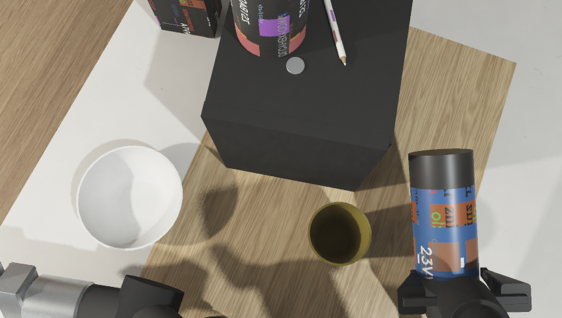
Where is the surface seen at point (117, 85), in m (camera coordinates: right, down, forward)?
(-0.272, -0.123, 0.796)

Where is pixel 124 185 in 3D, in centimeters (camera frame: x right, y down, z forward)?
(-24.5, 4.2, 74.9)

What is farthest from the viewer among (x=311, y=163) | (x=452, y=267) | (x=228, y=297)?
(x=228, y=297)

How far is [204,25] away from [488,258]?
57.4cm

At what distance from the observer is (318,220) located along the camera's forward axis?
2.242 ft

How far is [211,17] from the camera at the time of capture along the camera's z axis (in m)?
0.770

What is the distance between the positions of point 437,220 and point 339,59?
221 millimetres

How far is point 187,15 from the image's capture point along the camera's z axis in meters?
0.756

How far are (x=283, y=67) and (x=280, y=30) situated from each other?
0.216 ft

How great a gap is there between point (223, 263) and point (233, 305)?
64mm

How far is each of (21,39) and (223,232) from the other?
1.140 m

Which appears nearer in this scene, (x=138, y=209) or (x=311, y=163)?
(x=311, y=163)

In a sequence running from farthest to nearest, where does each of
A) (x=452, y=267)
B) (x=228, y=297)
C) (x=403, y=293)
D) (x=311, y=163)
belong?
(x=228, y=297), (x=311, y=163), (x=452, y=267), (x=403, y=293)

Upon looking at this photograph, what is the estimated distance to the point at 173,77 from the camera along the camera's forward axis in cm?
79.9

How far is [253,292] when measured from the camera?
714 millimetres

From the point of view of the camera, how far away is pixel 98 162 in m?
0.715

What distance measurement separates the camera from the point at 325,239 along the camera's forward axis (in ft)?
2.390

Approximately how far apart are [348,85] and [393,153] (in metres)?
0.267

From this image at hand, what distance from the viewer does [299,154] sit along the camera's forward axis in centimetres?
59.7

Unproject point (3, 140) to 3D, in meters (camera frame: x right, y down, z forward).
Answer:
(-0.811, -0.053, 1.401)

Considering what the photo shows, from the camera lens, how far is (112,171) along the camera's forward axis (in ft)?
2.427

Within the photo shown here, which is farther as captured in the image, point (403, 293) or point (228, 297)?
point (228, 297)

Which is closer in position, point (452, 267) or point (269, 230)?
point (452, 267)
